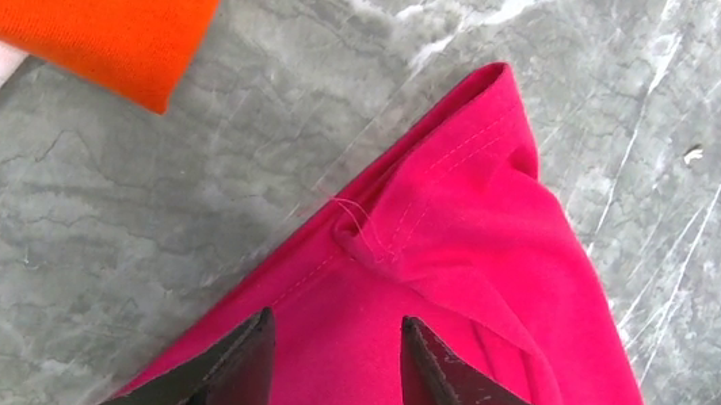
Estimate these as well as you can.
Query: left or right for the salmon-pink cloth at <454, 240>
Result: The salmon-pink cloth at <454, 240>? right.
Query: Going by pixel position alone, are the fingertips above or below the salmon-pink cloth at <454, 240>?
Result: In the frame, the fingertips are below the salmon-pink cloth at <454, 240>.
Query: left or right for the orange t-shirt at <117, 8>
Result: The orange t-shirt at <117, 8>? left.
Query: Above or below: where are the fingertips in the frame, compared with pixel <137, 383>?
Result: In the frame, the fingertips are above pixel <137, 383>.
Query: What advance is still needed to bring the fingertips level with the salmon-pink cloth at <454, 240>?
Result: About 2.1 inches.
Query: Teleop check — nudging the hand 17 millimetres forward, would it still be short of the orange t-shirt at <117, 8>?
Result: yes
